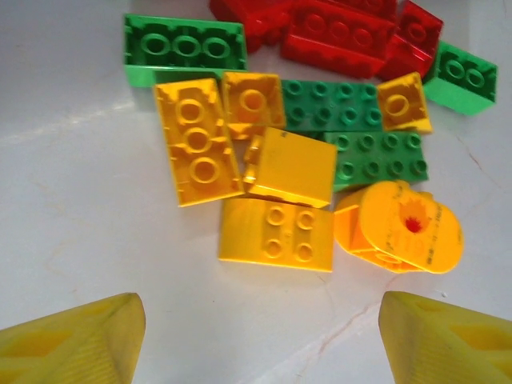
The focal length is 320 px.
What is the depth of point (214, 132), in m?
0.161
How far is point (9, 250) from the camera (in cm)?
14.6
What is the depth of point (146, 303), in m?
0.154
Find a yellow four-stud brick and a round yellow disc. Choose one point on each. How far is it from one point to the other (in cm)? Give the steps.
Yellow four-stud brick: at (275, 233), depth ≈ 15.7 cm
Round yellow disc: at (404, 228), depth ≈ 16.1 cm
Gap in the image plane ≈ 6.7 cm
Depth gap = 16.1 − 15.7 = 0.4 cm
Distance = √(gap in the image plane² + depth gap²) = √(6.7² + 0.4²) = 6.7 cm
